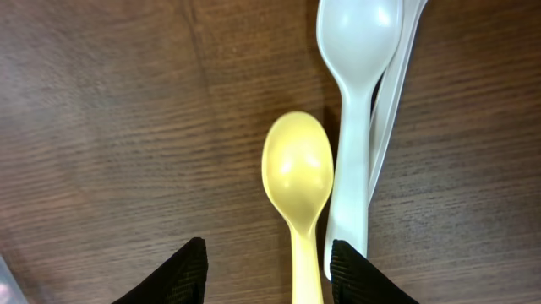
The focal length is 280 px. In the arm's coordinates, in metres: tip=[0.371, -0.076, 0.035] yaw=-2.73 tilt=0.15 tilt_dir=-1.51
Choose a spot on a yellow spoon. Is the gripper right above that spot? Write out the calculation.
Yellow spoon: at (297, 154)
Spot straight below the gripper: (263, 194)
Gap right in the image ≈ 0.014 m
Gap up in the image ≈ 0.025 m
Image right, in the arm's axes = (cos(yaw), sin(yaw)) = (cos(-2.73), sin(-2.73)) = (-0.916, -0.400)
Image up, in the arm's axes = (-sin(yaw), cos(yaw)) = (0.400, -0.916)
Move = gap right * image right + gap up * image up = 0.014 * (-0.916, -0.400) + 0.025 * (0.400, -0.916) = (-0.003, -0.029) m
Target = tip + move = (0.371, -0.076) + (-0.003, -0.029) = (0.368, -0.105) m
Distance to move = sqrt((-0.003)^2 + (-0.029)^2) = 0.029 m
Lined up (within 0.02 m)? 0.029 >= 0.02, so no
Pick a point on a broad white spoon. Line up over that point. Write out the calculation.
Broad white spoon: at (359, 24)
Spot straight below the gripper: (263, 194)
Gap right in the image ≈ 0.037 m
Gap up in the image ≈ 0.078 m
Image right, in the arm's axes = (cos(yaw), sin(yaw)) = (cos(-2.73), sin(-2.73)) = (-0.916, -0.400)
Image up, in the arm's axes = (-sin(yaw), cos(yaw)) = (0.400, -0.916)
Move = gap right * image right + gap up * image up = 0.037 * (-0.916, -0.400) + 0.078 * (0.400, -0.916) = (-0.003, -0.086) m
Target = tip + move = (0.371, -0.076) + (-0.003, -0.086) = (0.368, -0.162) m
Distance to move = sqrt((-0.003)^2 + (-0.086)^2) = 0.086 m
Lined up already (within 0.02 m)? 0.086 >= 0.02, so no
